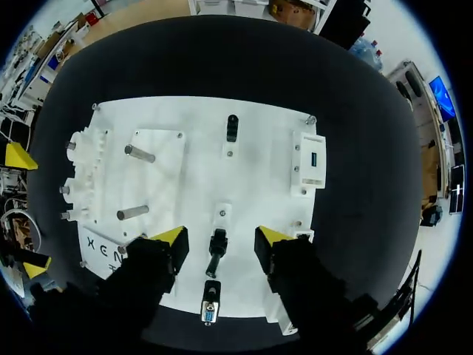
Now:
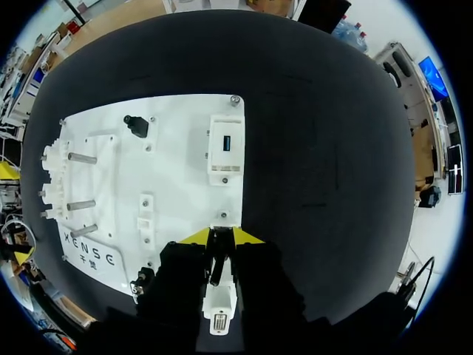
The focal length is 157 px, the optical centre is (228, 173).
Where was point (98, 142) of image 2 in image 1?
[157, 137]
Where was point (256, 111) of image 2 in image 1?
[322, 131]
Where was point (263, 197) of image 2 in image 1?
[325, 206]
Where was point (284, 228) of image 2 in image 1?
[336, 233]
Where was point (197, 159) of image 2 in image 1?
[278, 170]
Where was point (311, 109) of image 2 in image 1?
[357, 133]
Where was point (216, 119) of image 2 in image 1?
[305, 136]
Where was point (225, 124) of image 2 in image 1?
[311, 142]
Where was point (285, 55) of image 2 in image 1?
[336, 81]
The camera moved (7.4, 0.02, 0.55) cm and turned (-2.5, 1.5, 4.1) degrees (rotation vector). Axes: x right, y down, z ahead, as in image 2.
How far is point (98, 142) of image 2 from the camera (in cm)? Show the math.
Match in image 1: (157, 137)
Lens distortion: too large to triangulate
Estimated depth ~ 13.6 cm
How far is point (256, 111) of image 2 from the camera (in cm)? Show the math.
Match in image 1: (322, 131)
Lens distortion: too large to triangulate
Estimated depth ~ 15.2 cm
